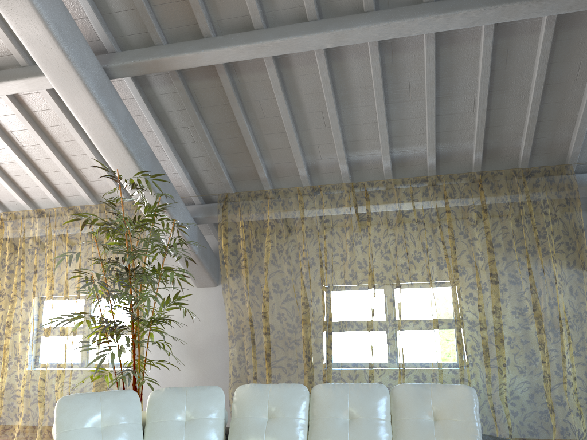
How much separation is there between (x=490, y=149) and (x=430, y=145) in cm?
59

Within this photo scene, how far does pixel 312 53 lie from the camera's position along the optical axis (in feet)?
13.7

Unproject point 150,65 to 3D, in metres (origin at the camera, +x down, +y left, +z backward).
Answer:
(-1.24, 1.15, -4.08)

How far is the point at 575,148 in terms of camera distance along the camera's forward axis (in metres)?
4.65

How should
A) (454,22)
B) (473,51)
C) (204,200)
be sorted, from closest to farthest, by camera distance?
(454,22) → (473,51) → (204,200)

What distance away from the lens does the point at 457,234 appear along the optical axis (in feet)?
34.8

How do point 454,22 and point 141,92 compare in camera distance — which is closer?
point 454,22

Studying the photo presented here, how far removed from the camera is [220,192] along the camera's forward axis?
567 cm

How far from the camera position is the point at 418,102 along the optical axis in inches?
176

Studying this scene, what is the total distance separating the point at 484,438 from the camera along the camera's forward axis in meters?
2.82

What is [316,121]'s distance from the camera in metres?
4.74

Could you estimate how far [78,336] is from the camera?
13.2m

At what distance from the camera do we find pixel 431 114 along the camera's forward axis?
448 centimetres

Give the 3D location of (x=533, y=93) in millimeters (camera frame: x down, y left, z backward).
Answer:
(-1048, -1995, -4217)

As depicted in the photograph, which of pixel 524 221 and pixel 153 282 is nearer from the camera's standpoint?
pixel 153 282

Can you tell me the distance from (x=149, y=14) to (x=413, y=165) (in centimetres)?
279

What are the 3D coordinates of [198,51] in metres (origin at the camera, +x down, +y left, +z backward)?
(-1.31, 0.74, -3.95)

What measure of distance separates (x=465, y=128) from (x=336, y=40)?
161 centimetres

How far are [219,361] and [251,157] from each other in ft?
8.23

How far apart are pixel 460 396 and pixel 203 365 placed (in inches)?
152

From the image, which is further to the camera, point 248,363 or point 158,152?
point 248,363

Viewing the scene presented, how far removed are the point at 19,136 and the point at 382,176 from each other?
3765mm

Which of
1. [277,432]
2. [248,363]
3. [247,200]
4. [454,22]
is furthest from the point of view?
[247,200]
